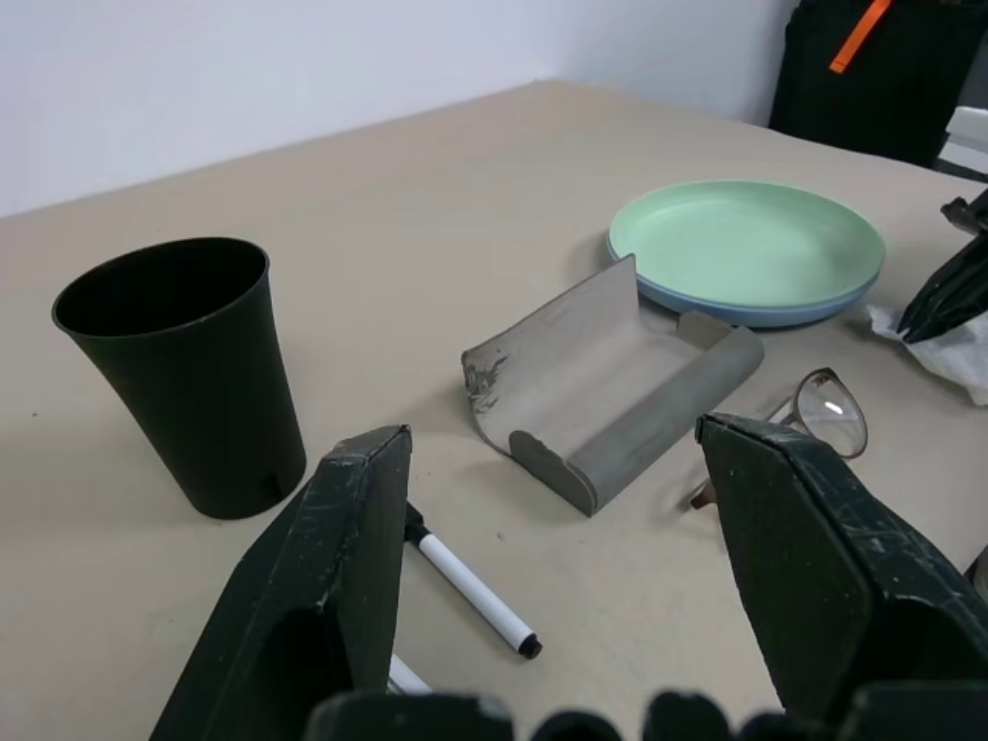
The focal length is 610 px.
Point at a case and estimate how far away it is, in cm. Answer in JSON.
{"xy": [610, 400], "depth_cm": 32.9}
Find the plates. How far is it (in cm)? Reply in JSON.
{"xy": [749, 249], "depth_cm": 45.1}
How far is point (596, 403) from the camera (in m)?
0.33
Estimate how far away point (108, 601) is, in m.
0.25
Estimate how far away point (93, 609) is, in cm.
24.5
